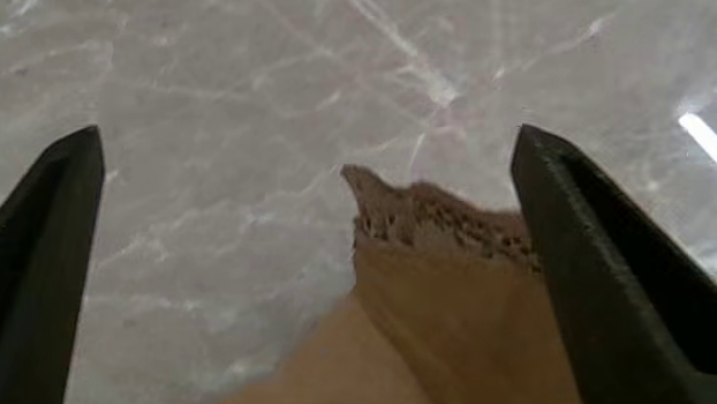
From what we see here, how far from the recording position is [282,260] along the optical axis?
8.23 inches

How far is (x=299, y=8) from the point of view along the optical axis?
26.9 cm

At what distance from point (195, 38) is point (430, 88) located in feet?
0.271

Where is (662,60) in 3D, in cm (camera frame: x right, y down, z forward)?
(10.0, -4.7, 26.5)

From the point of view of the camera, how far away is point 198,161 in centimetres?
22.6

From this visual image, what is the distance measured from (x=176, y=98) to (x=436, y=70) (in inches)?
3.42

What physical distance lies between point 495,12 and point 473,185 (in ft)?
0.257

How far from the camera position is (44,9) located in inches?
10.22

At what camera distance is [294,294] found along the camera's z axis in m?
0.203

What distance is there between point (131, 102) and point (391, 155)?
86mm

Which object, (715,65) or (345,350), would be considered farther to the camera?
(715,65)

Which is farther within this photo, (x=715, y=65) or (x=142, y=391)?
(x=715, y=65)

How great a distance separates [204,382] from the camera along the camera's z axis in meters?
0.187

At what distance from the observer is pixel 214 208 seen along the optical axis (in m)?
0.217

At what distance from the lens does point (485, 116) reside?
24.5 cm

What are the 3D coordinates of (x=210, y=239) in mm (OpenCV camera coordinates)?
(-43, 11, 211)

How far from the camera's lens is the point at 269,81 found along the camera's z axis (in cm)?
24.7

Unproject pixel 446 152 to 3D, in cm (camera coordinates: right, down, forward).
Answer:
(2.6, -1.5, 23.6)

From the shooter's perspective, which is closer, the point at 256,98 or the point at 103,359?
the point at 103,359

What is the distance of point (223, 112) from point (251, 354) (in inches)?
3.31

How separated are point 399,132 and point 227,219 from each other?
62mm
